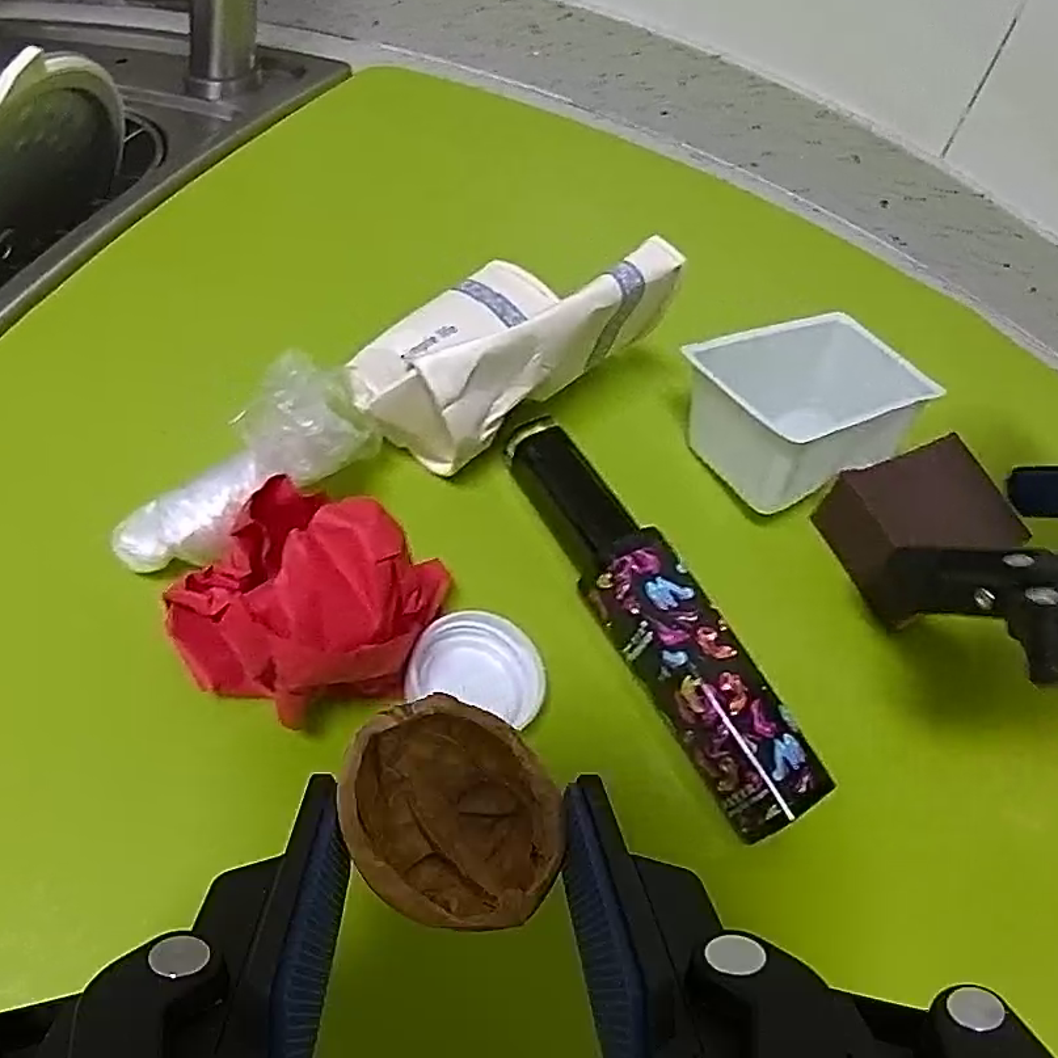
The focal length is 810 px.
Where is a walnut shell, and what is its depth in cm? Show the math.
Position in the image: (454, 823)
Edge pixels: (451, 698), (451, 931)
Apparent size = 931 - 698 = 233 px
Real size ≈ 3.5 cm
Depth = focal length × real size / apparent size = 810 × 3.5 / 233 = 12.2 cm
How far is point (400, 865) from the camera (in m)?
0.11
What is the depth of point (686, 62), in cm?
33.6
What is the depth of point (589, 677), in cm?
20.3
